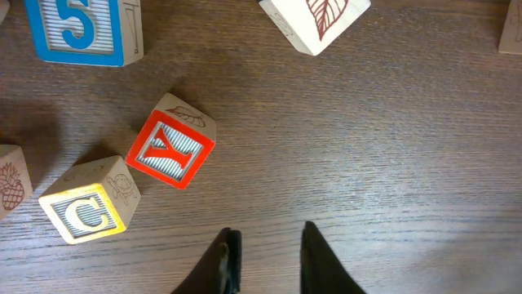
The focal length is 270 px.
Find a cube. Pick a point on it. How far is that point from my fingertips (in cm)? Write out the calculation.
Where the fingertips would meet: at (258, 241), depth ≈ 9.5 cm
Cube: at (174, 143), depth ≈ 11.8 cm
Forward = object depth − fingertip depth = 11.8 − 9.5 = 2.3 cm
Right of the fingertips ≈ -3.8 cm
Down from the fingertips ≈ -3.6 cm
Straight-line distance = √(forward² + right² + down²) = √(2.3² + (-3.8)² + (-3.6)²) = 5.7 cm
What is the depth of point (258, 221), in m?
0.182
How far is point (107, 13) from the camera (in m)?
0.094
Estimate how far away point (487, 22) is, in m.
0.148
